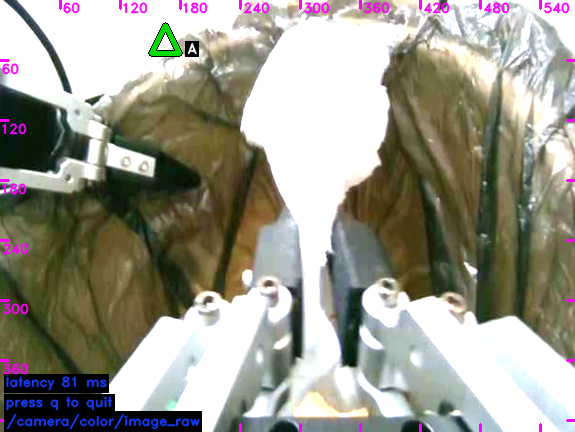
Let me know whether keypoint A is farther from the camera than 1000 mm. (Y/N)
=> N.
